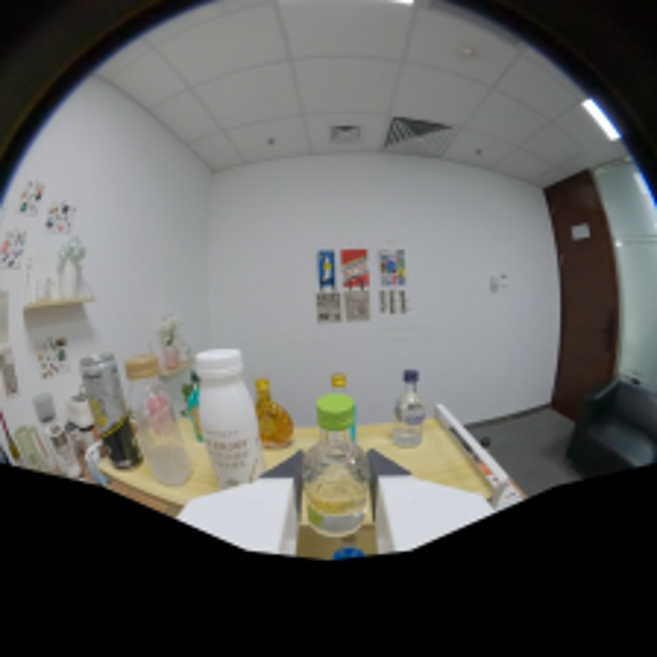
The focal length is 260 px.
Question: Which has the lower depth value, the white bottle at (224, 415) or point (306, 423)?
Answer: the white bottle at (224, 415)

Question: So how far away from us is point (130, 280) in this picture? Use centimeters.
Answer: 104.9 centimeters

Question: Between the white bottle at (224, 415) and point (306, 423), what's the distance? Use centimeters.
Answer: 204.2 centimeters

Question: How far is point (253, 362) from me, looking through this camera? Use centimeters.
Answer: 203.8 centimeters

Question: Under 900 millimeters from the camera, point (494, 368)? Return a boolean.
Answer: false

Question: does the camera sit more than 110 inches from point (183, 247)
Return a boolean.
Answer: false

